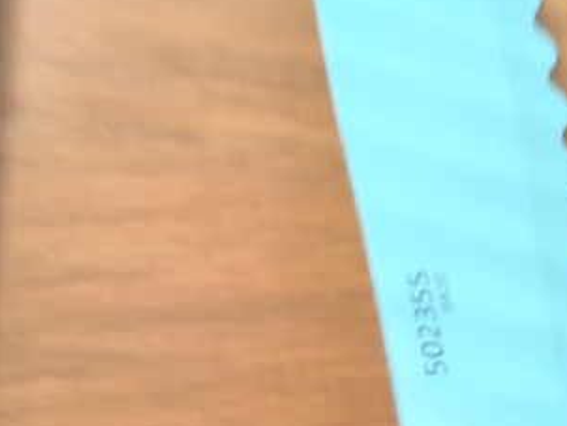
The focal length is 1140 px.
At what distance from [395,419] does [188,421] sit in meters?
0.04

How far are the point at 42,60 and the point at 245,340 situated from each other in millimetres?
64

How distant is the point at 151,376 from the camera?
20.9cm

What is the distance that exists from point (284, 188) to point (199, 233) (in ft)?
0.06

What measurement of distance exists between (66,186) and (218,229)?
0.095 feet

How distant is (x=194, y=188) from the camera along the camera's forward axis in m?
0.21

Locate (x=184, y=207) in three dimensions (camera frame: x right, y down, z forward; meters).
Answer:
(-0.018, -0.001, 0.209)

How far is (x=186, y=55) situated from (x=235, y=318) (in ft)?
0.16

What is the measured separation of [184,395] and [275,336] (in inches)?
0.77

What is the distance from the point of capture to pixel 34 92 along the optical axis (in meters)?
0.21

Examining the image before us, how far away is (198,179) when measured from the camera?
0.688 feet

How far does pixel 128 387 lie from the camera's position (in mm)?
209

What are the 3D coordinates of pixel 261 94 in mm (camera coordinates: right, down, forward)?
(-4, -22, 210)

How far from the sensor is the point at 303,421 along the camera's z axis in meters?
0.21

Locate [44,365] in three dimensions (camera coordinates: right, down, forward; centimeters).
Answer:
(-4.4, 2.8, 20.8)

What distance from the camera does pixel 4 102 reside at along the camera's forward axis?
208 millimetres

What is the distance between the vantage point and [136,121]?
209 millimetres

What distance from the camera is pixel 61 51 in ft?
0.68
